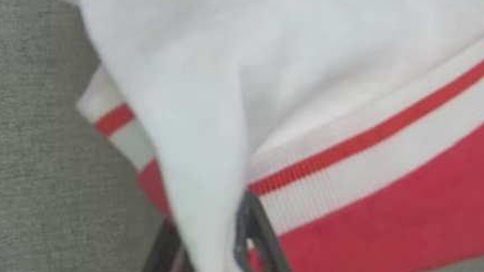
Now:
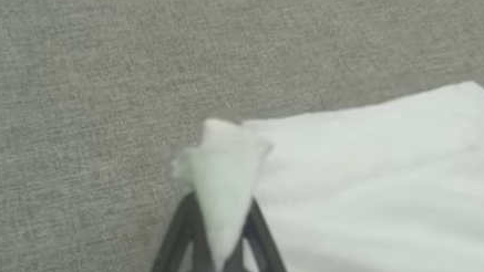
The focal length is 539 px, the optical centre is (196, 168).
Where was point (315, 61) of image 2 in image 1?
out of view
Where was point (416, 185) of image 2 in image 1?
out of view
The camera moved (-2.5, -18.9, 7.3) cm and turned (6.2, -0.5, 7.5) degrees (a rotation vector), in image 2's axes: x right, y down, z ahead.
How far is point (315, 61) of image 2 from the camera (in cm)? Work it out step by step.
In image 1: out of view, so can't triangulate
Estimated depth ≈ 21.2 cm
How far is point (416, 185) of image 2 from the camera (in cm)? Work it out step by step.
In image 1: out of view, so can't triangulate
Estimated depth ≈ 13.9 cm
